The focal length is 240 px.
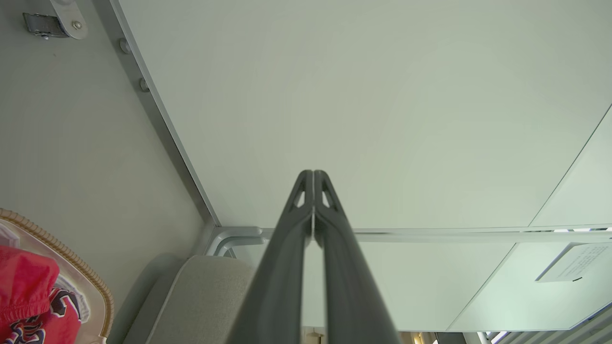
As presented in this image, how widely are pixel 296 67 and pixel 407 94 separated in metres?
0.26

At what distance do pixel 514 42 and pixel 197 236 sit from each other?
1069 mm

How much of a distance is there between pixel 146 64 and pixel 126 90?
3.90 inches

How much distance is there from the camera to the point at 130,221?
0.58m

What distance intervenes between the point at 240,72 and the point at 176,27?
0.518ft

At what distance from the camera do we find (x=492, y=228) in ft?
2.53

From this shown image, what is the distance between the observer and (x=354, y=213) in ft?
2.57

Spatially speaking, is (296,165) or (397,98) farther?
(296,165)

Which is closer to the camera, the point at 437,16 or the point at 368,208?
the point at 437,16

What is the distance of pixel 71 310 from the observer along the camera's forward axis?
0.31 meters

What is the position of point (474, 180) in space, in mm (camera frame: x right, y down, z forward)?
(473, 52, 652)

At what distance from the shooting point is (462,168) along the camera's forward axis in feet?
2.07

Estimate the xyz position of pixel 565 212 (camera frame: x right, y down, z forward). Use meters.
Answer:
(0.816, 0.159, 0.693)

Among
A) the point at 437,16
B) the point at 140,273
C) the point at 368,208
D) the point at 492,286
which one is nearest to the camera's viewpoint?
the point at 437,16

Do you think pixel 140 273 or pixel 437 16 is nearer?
pixel 437 16

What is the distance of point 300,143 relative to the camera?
0.64 metres

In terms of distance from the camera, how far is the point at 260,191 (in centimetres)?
76.2

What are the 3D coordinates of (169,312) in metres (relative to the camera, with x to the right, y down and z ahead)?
(-0.318, 0.349, 0.521)

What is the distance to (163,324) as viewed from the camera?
502 mm

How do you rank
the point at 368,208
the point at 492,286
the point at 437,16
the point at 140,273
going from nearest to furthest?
the point at 437,16 < the point at 140,273 < the point at 368,208 < the point at 492,286

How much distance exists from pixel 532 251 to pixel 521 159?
45.5 centimetres

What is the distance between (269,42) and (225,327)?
0.63m

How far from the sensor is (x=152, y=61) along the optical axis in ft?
1.76
